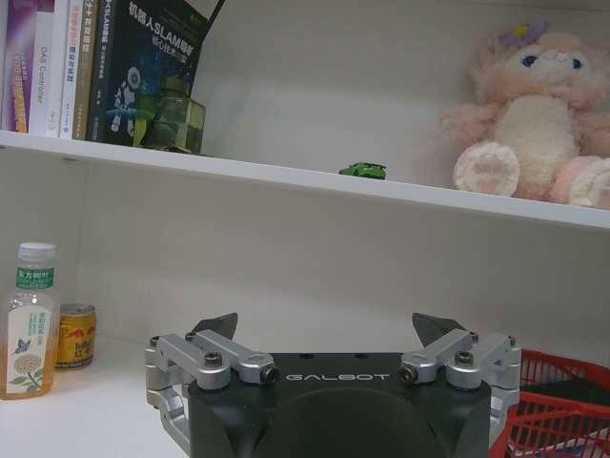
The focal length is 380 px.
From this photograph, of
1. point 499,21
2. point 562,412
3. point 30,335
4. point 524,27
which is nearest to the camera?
point 562,412

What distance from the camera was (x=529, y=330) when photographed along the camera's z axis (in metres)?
0.62

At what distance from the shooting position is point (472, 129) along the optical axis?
0.51 meters

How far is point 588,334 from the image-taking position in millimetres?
613

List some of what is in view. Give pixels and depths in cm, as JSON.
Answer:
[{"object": "tea bottle", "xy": [28, 320], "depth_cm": 47.8}, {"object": "tiny green toy", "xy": [363, 172], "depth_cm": 45.3}]

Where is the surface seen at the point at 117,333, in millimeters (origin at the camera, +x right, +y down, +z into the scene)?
(-358, 191, 712)

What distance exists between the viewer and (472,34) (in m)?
0.60

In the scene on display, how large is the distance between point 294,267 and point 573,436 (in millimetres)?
447

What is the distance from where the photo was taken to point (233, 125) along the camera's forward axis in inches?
26.01

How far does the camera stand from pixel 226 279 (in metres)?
0.68

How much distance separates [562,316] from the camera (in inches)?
24.25

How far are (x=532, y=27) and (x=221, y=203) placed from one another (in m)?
0.55

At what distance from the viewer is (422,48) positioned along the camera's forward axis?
2.004 feet

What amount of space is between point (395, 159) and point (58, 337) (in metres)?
0.60

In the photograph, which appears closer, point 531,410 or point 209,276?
point 531,410

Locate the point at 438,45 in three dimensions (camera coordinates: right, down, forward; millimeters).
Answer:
(218, -306, 607)

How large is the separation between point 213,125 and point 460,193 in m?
0.45

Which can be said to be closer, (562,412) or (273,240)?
(562,412)
